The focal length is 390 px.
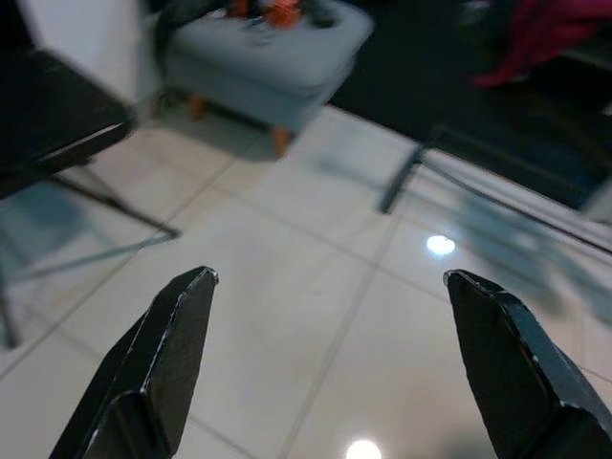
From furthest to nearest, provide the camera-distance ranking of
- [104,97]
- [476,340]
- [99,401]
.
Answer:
[104,97]
[476,340]
[99,401]

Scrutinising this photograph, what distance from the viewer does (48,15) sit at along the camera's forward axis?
2.769 feet

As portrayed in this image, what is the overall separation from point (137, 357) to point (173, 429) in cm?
1.9

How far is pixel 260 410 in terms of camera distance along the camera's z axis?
2.632 feet

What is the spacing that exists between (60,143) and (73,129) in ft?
0.126

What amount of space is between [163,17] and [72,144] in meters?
0.436

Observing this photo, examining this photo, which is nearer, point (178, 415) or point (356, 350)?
point (178, 415)

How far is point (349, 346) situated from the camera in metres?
0.891

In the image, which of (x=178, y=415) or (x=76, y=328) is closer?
(x=178, y=415)

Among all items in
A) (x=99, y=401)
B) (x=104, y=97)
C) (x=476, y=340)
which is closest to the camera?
(x=99, y=401)

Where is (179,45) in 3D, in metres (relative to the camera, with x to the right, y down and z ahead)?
(-0.330, -0.461, 0.987)

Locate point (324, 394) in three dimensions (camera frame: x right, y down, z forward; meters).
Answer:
(0.032, 0.357, 0.833)

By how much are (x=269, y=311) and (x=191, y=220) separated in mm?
325

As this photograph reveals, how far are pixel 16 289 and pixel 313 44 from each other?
91.3 centimetres

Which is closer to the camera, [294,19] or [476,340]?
[476,340]

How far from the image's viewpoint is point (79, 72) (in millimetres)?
806

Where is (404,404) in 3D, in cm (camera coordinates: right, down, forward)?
(20.4, 38.4, 84.1)

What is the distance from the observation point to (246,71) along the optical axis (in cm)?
96.7

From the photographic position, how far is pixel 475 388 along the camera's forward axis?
0.302 ft

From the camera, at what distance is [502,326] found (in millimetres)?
83

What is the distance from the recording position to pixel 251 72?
0.964 meters

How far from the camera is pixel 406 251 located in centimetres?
105.8

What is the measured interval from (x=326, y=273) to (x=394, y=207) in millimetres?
313
